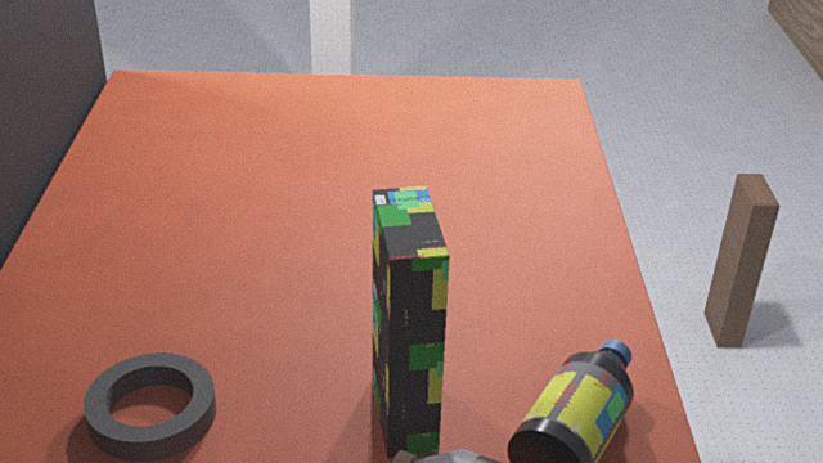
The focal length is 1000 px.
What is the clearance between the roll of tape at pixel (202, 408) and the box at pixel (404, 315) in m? 0.143 m.
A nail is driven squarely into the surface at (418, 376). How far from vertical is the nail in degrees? 90°.
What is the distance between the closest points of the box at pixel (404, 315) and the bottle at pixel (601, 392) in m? 0.060 m.
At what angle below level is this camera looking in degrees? 34°.
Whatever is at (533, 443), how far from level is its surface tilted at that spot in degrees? 90°.
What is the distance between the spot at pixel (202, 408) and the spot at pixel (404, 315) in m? 0.219 m.
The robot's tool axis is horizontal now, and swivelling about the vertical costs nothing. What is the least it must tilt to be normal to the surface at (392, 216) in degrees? 90°.
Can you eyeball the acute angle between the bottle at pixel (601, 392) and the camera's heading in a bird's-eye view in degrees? 30°.
